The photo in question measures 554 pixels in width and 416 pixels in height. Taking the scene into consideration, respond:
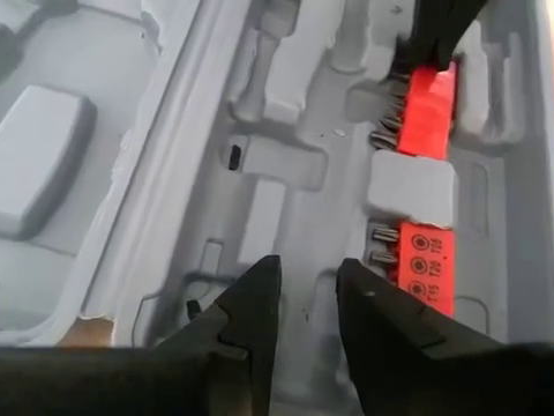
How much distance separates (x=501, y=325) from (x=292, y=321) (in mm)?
59

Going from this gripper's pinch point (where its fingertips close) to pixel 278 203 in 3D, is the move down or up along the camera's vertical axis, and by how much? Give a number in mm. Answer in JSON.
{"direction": "up", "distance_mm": 21}

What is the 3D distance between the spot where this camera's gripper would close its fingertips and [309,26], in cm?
7.6

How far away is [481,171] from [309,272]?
0.215 ft

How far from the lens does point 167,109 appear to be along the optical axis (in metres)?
0.097

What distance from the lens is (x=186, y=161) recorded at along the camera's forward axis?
95 mm

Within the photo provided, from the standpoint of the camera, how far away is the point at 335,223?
0.340 ft

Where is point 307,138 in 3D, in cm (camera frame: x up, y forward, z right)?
(2.1, 11.2, 0.9)

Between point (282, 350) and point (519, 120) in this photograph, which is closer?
point (282, 350)

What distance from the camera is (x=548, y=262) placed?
0.100 meters

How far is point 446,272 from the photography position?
0.097 m

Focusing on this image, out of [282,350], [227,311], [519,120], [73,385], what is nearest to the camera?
[73,385]

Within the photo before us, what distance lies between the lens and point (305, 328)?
9.5 centimetres

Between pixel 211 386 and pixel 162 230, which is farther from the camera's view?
pixel 162 230

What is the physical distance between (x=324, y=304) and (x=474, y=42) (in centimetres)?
10.2

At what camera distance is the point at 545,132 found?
4.34 inches

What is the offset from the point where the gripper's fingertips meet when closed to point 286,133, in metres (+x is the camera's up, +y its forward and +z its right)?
(0.042, 0.001, -0.007)

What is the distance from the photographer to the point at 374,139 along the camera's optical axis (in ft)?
0.370

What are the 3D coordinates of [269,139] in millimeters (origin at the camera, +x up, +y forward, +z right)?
(20, 111, -2)

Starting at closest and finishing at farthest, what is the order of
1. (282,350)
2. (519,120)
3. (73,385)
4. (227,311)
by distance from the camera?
(73,385) < (227,311) < (282,350) < (519,120)

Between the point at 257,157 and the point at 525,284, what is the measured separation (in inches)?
3.25

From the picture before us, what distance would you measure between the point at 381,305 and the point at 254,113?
0.064 meters

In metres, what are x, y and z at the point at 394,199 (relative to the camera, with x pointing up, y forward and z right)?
(0.002, 0.103, 0.032)

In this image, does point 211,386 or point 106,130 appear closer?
point 211,386

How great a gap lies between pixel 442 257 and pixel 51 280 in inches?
3.96

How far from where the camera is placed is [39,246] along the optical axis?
0.095 m

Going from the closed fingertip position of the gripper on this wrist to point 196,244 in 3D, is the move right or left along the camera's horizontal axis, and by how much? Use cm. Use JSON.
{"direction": "left", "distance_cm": 3.1}
